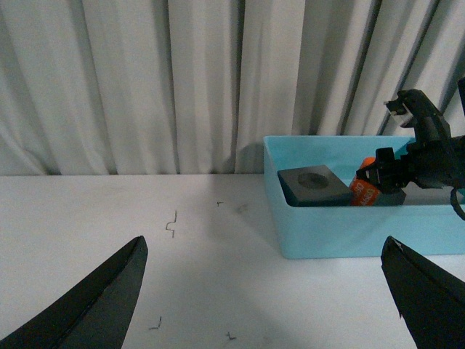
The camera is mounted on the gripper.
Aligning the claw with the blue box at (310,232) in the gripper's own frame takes 0.098 m to the right and 0.192 m down.
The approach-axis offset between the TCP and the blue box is 0.228 m.
